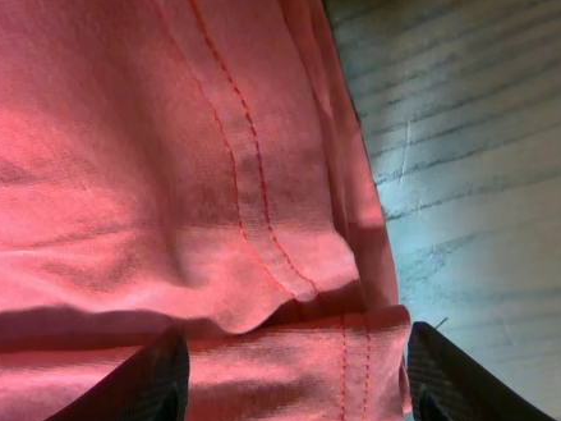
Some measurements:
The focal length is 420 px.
Work out whether the surface at column 322, row 412 or the surface at column 396, row 67 is the more distant one.
The more distant is the surface at column 322, row 412.
At what distance from the camera does the surface at column 31, row 330 appear?
It's roughly 127 millimeters from the lens.
Estimate how far from the lens the surface at column 58, row 229 is.
97 millimeters from the camera.
